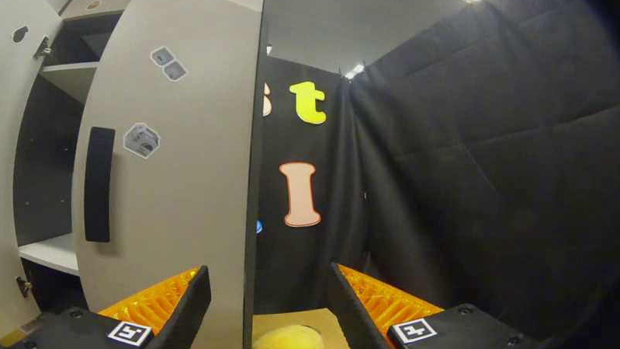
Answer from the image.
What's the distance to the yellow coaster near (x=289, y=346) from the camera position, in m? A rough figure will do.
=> Looks like 0.44 m.
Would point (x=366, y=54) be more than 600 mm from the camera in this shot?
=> yes
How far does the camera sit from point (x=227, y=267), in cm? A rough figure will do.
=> Looks like 34 cm.
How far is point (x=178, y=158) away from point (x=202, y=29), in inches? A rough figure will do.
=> roughly 11 in
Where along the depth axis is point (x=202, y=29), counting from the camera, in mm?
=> Close to 340 mm.
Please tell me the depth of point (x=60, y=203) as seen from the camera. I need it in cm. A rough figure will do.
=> Roughly 41 cm.
